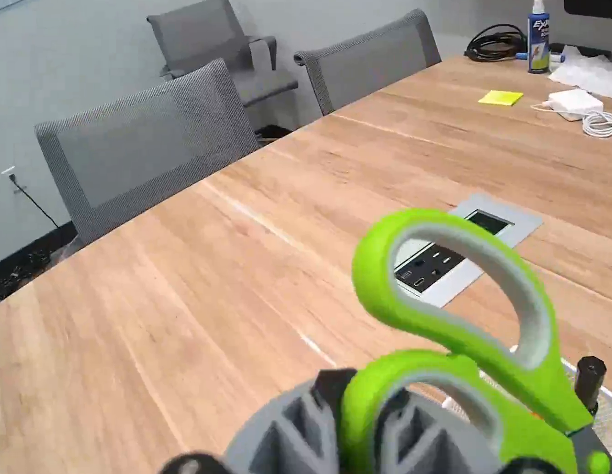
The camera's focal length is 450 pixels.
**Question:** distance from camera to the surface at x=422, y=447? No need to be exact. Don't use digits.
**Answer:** eighty-three millimetres

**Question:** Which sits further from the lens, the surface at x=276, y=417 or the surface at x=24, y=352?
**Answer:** the surface at x=24, y=352

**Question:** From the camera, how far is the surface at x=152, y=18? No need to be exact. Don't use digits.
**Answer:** two thousand two hundred seventeen millimetres

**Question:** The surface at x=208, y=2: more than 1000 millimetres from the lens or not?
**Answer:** yep

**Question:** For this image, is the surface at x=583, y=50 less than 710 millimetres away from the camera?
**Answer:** nope

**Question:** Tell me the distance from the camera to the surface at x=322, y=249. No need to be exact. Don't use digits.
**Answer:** six hundred thirty-nine millimetres

